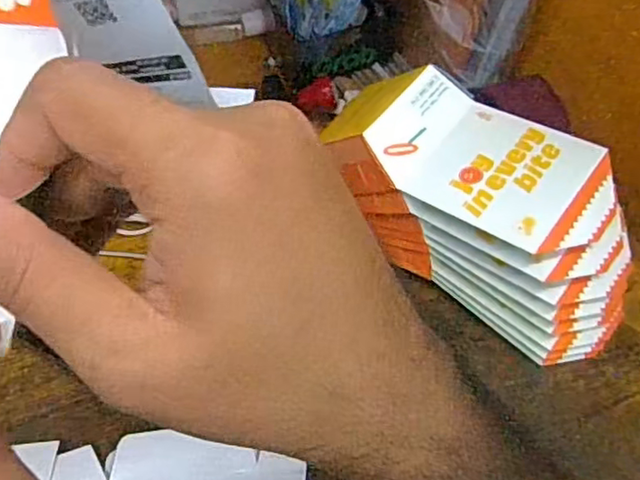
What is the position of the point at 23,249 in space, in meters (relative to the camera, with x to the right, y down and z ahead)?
(-0.072, 0.002, 0.147)

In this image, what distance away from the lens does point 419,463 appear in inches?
7.51

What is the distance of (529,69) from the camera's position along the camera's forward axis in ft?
2.032

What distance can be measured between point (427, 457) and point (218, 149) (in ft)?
0.375

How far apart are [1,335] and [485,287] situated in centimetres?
39.7

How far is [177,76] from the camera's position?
426 millimetres

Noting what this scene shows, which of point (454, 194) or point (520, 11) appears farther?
point (520, 11)

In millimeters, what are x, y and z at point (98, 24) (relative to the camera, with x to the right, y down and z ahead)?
(-136, -132, 375)

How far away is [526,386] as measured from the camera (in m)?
0.497

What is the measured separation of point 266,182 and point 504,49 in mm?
509

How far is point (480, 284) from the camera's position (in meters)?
0.488

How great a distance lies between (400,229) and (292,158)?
0.357m

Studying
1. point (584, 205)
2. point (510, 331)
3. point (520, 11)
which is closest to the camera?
point (584, 205)

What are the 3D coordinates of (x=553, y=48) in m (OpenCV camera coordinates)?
(0.219, -0.180, 0.587)

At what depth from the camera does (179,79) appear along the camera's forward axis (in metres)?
0.426

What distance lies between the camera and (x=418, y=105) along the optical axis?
480 millimetres

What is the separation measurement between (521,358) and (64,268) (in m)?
0.430

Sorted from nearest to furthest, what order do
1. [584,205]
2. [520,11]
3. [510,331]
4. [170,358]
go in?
[170,358], [584,205], [510,331], [520,11]

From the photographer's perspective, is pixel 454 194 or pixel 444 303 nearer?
pixel 454 194

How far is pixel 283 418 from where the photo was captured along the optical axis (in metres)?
0.166

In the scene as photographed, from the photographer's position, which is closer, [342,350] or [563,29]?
[342,350]

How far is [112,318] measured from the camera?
0.498ft

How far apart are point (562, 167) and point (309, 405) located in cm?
34.6
